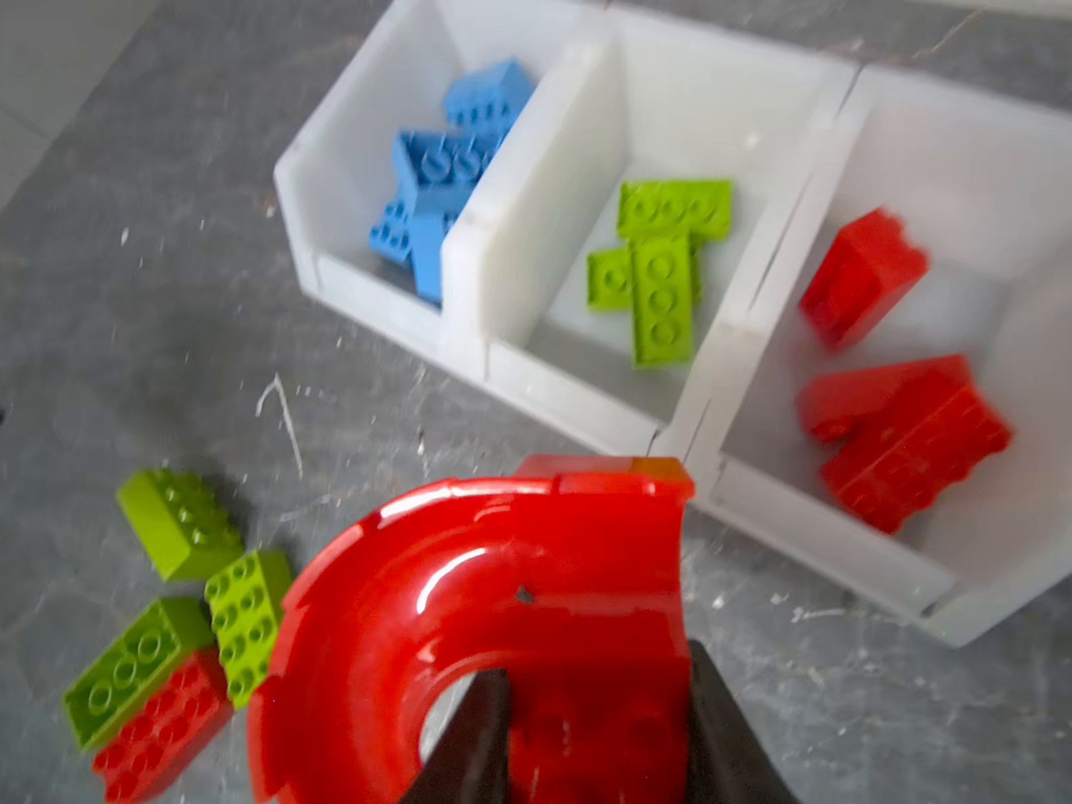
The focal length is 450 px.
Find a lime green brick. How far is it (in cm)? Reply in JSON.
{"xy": [190, 538], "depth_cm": 23.9}
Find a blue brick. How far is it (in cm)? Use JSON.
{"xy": [485, 102], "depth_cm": 26.5}
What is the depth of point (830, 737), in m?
0.195
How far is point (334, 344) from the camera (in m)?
0.291
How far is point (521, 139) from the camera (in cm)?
20.8
